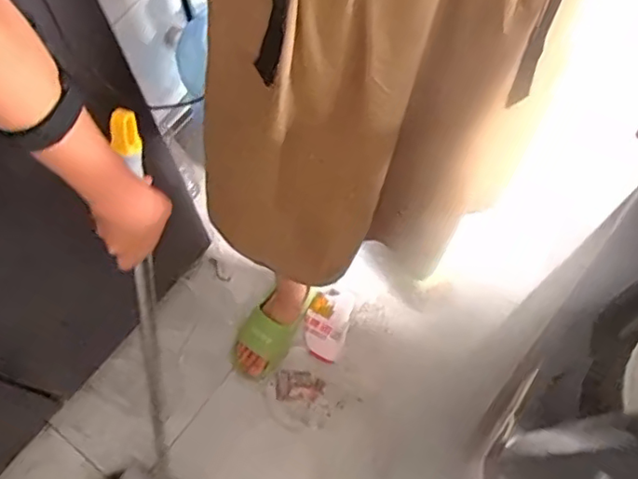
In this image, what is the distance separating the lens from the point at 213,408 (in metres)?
1.312

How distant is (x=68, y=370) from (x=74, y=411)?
0.468 feet

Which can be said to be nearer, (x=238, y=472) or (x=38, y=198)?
(x=38, y=198)

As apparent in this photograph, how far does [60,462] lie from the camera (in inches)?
50.16

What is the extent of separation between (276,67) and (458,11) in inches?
7.52

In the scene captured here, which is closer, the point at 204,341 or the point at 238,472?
the point at 238,472

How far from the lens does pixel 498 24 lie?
505 mm

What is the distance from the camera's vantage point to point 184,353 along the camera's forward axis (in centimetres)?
137.3

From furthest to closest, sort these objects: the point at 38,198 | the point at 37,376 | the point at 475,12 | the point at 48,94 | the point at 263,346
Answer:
the point at 263,346, the point at 37,376, the point at 38,198, the point at 475,12, the point at 48,94

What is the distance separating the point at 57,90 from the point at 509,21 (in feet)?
1.209

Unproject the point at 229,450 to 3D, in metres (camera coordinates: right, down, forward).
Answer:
(-0.191, 0.451, 1.266)

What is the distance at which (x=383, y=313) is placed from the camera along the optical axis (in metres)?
1.369

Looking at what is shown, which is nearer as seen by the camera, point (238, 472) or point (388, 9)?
point (388, 9)

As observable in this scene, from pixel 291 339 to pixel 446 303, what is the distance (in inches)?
14.25

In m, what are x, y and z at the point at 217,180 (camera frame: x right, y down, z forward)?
(-0.152, -0.089, 0.889)

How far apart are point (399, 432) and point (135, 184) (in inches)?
35.84

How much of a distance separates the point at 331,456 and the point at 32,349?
0.636m

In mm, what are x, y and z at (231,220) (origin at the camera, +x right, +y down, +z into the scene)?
(-140, -30, 946)

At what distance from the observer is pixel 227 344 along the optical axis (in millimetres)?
1389

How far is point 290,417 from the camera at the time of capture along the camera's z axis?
50.98 inches

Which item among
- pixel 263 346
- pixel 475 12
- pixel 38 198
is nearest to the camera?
pixel 475 12

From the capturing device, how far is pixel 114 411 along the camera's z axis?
52.30 inches

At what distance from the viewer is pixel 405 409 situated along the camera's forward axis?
127.7 centimetres
